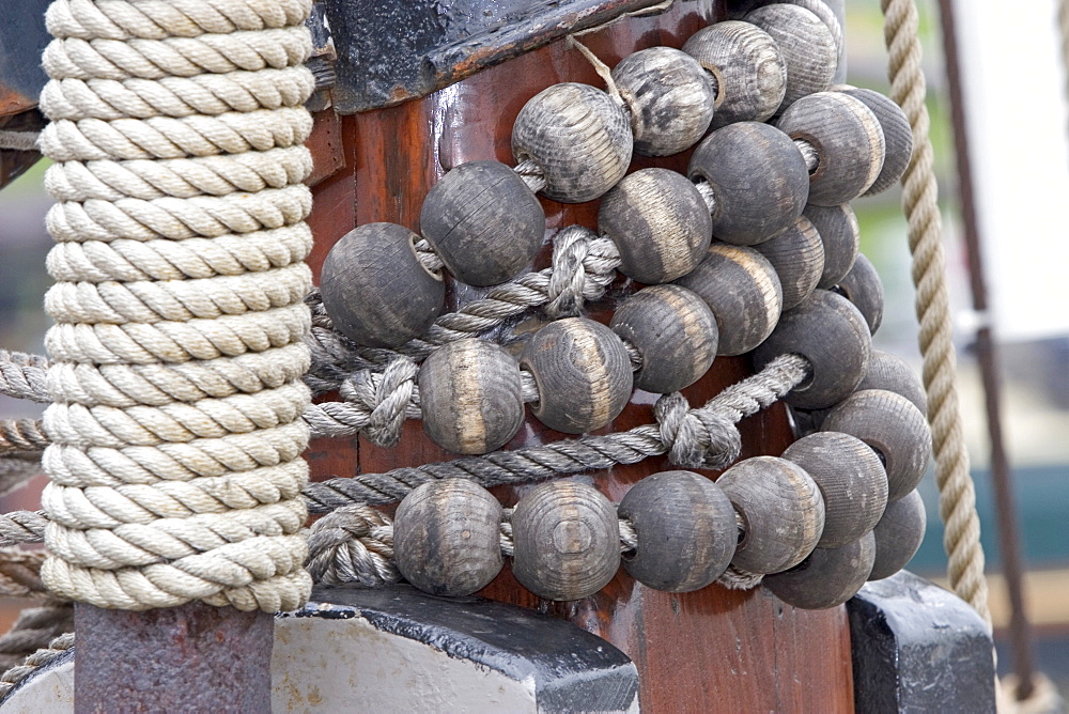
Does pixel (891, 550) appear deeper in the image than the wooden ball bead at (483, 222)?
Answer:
Yes
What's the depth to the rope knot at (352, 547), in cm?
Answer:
Roughly 101.3 cm
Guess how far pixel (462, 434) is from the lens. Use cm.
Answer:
Roughly 97.0 cm
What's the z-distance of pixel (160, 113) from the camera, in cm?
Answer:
Roughly 87.3 cm
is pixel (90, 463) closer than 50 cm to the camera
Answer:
No
